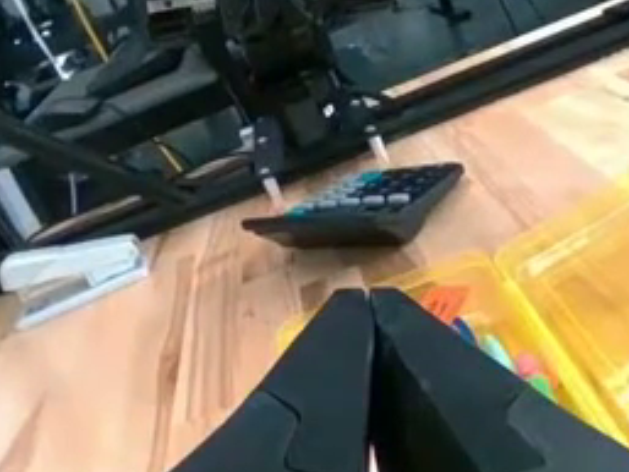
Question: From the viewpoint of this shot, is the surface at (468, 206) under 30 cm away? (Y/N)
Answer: N

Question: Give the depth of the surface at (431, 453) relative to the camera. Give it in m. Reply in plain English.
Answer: The z-distance from the camera to the surface at (431, 453) is 0.074 m.

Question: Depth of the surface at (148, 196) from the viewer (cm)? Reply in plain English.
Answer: The surface at (148, 196) lies at roughly 74.6 cm from the camera.

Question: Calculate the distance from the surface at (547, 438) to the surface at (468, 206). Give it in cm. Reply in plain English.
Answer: A straight line from the surface at (547, 438) to the surface at (468, 206) would be 50.3 cm long.

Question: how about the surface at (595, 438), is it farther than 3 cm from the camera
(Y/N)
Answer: Y

